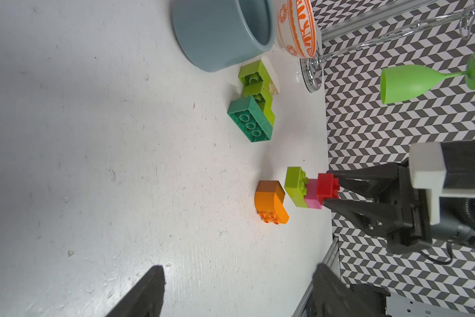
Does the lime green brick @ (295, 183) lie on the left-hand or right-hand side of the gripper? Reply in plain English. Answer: Horizontally, the lime green brick @ (295, 183) is offset from the gripper to the right.
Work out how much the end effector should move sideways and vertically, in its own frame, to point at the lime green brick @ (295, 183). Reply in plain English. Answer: To line the gripper up with the lime green brick @ (295, 183) in its own frame, it should move 0.093 m right and 0.077 m down.
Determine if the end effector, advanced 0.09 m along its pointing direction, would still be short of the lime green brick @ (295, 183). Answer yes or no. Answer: Yes
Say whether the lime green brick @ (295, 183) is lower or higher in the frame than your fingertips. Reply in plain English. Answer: In the frame, the lime green brick @ (295, 183) appears higher than the fingertips.
